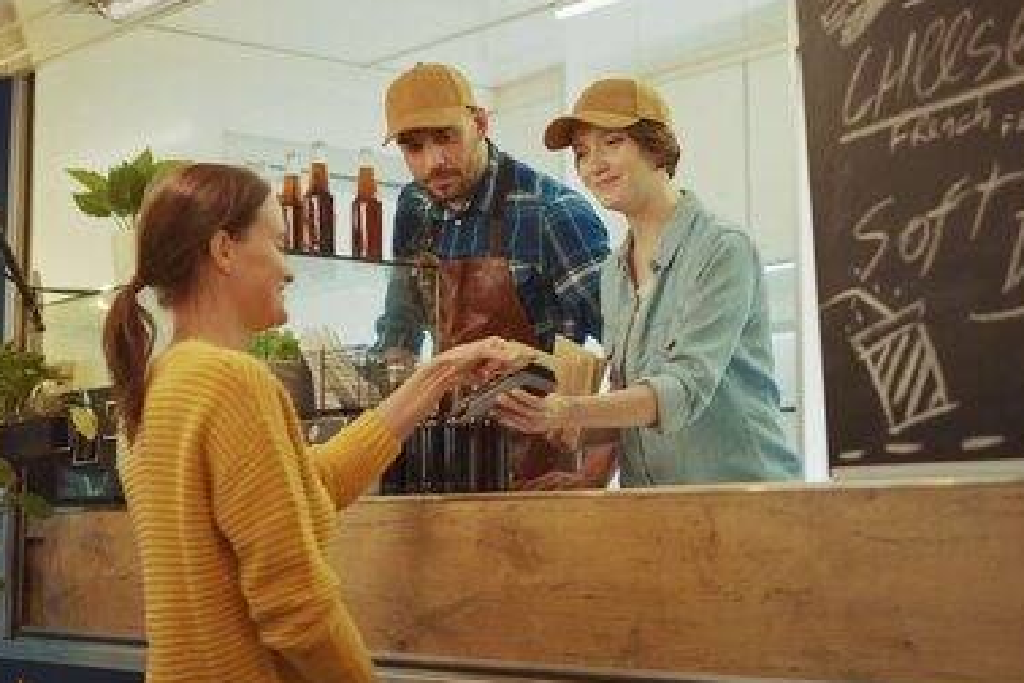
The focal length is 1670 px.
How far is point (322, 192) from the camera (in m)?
3.73
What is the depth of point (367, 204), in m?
3.76
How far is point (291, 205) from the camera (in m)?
3.83
